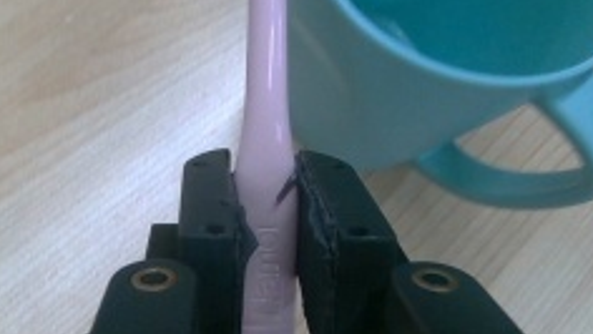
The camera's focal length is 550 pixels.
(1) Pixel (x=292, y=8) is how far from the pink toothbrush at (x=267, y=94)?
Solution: 2.6 inches
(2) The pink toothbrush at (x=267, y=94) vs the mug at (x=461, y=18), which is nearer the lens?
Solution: The pink toothbrush
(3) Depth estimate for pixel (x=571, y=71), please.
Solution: 5.2 inches
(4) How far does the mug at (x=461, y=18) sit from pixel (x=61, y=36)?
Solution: 6.1 inches
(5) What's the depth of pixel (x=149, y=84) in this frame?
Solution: 8.6 inches
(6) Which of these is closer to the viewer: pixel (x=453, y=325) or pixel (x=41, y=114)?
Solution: Pixel (x=453, y=325)
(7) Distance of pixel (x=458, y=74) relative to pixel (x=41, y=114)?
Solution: 6.2 inches
